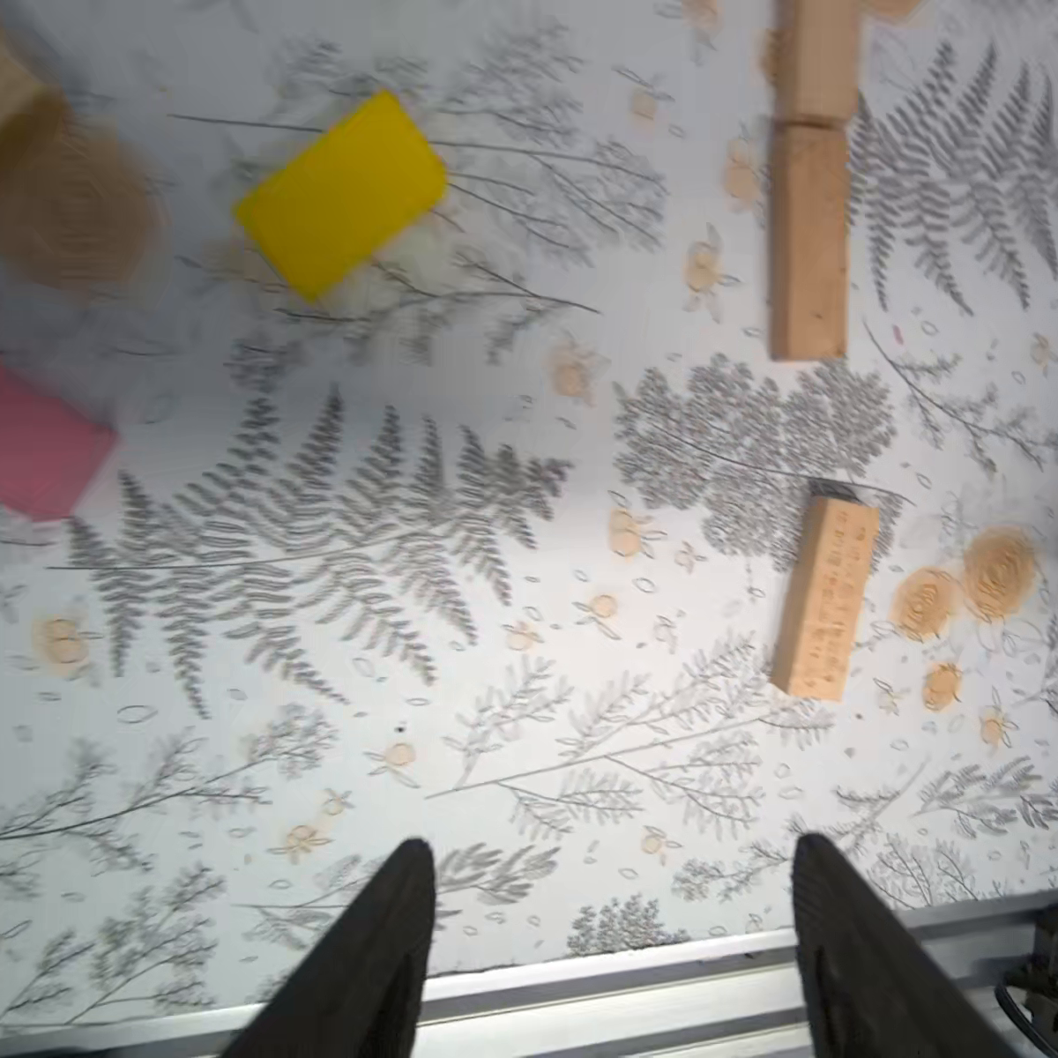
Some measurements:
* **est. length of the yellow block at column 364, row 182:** 5.7 cm
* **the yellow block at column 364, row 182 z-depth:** 17.8 cm
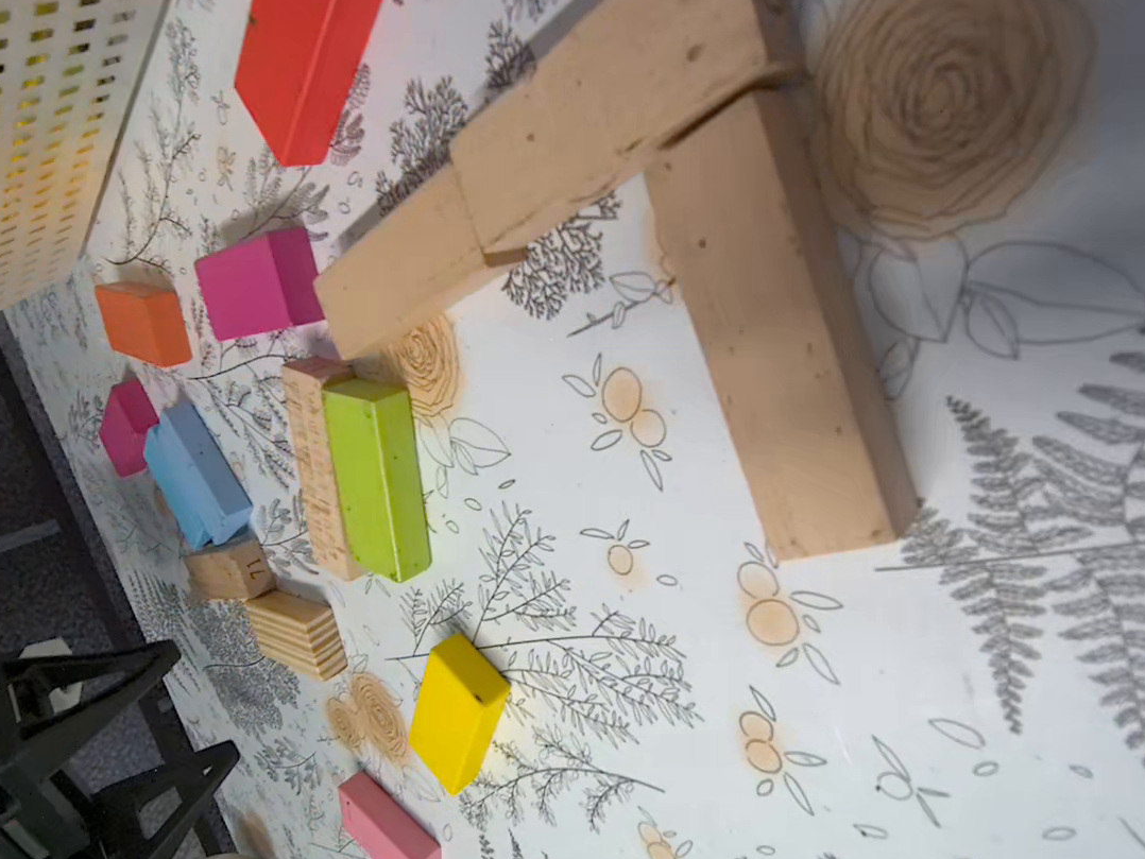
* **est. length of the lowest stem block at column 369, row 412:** 6.4 cm
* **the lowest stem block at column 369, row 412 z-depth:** 22.2 cm
